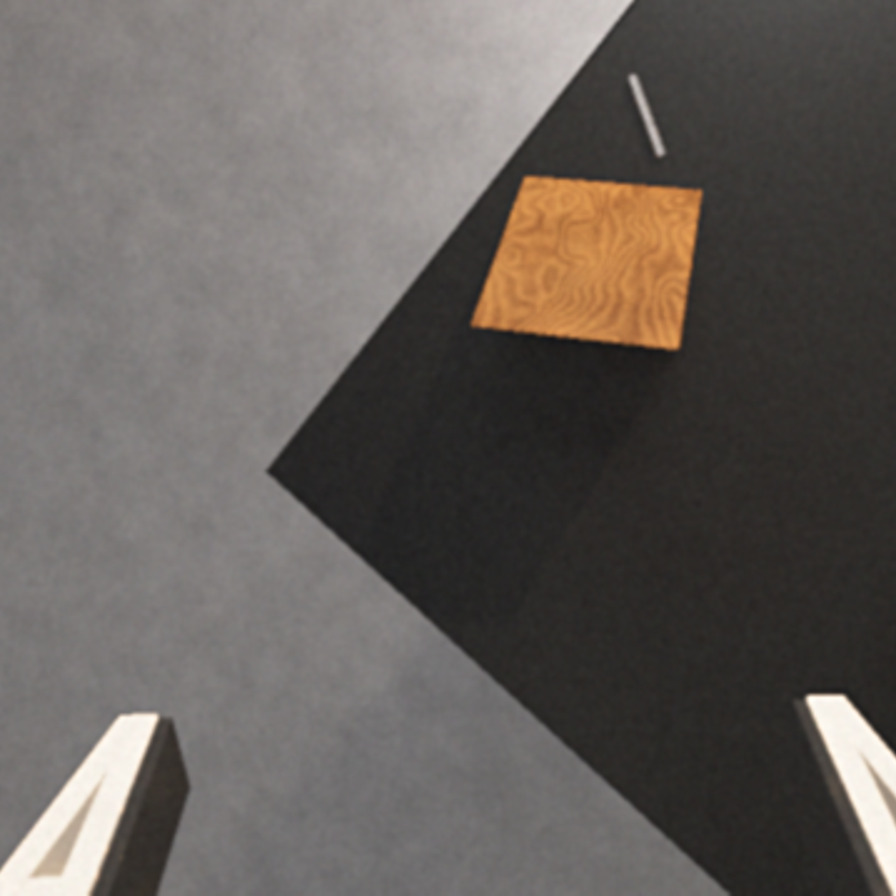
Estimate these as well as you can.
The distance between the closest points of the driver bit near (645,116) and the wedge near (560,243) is 1.0 cm.
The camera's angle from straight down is 17°.
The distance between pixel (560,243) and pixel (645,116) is 6.0 cm.
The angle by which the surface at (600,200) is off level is 47°.
